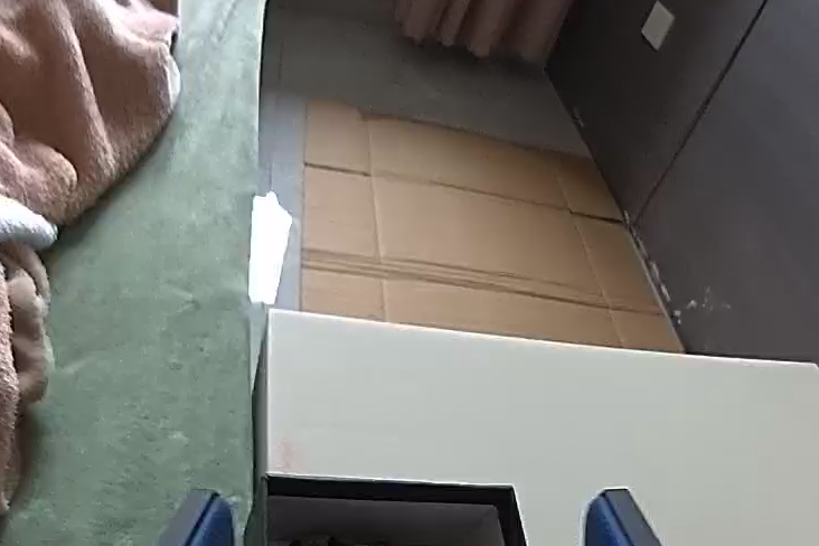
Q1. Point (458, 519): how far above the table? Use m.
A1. about 0.044 m

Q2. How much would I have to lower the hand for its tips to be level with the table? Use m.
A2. about 0.169 m

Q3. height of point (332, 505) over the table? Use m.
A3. about 0.049 m

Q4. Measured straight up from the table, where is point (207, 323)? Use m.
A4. about 0.000 m

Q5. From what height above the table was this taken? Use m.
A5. about 0.282 m

